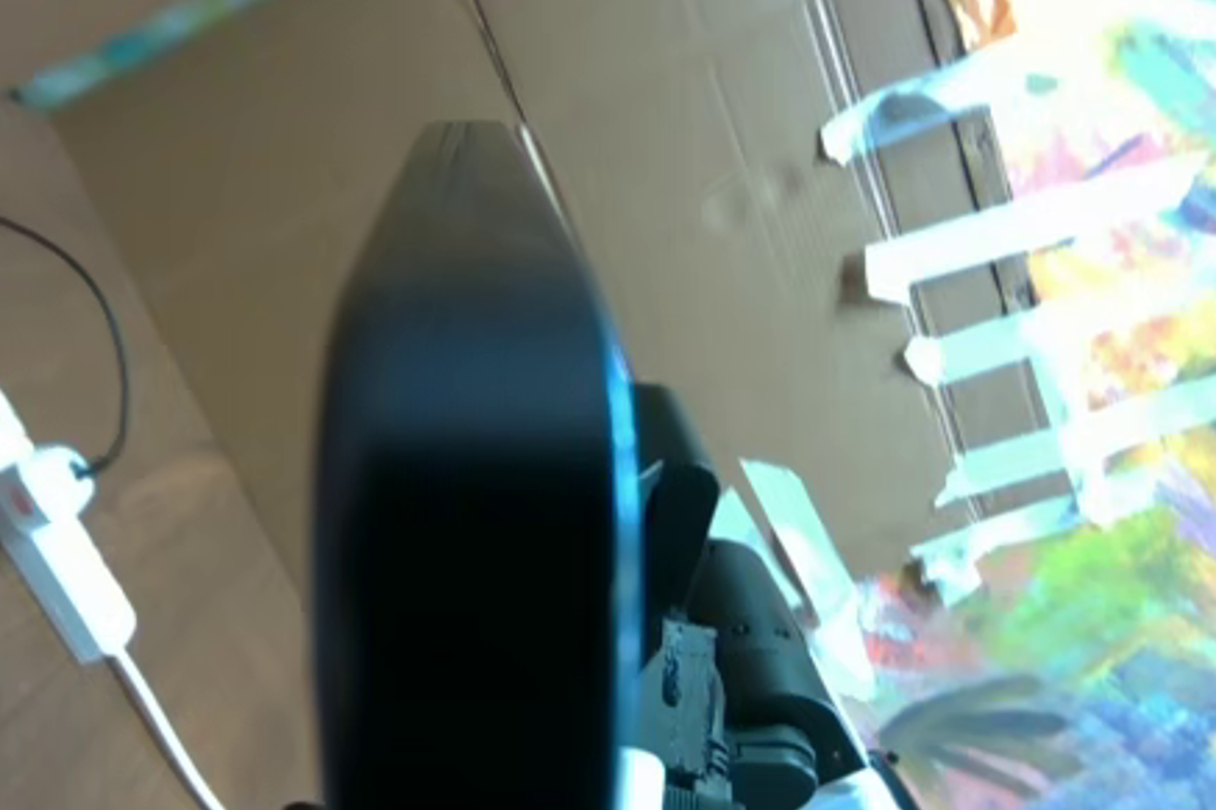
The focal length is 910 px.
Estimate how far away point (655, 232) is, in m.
0.926
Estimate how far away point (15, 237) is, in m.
0.786
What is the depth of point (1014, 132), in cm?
87.5
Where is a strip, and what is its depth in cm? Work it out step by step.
Position in the image: (1075, 210)
Edges: (865, 280), (1195, 178)
Size in the image = √((1195 - 865)² + (280 - 178)²) = 345 px
True size ≈ 32.3 cm
Depth = focal length × true size / size in the image = 910 × 32.3 / 345 = 85.2 cm
